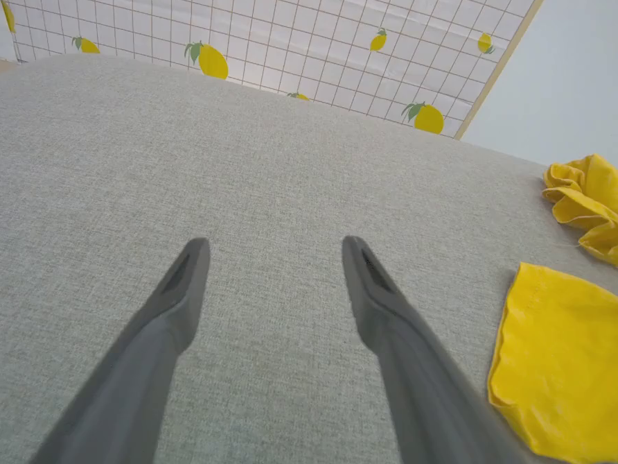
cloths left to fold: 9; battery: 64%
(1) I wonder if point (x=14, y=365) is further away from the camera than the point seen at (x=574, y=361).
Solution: no
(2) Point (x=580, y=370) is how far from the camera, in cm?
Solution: about 19.6 cm
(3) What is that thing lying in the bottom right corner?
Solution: A yellow cloth
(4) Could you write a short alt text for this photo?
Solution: A robot gripper hovers above a speckled grey surface with bright yellow fabric off to one side.
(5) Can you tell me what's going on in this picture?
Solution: Two dark gripper fingers reach over a mostly bare grey surface, with yellow cloths on the right and a white grid panel with lemon designs at the back.
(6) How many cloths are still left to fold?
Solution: 9 cloths
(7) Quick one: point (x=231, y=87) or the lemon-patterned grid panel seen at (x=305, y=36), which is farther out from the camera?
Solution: the lemon-patterned grid panel seen at (x=305, y=36)
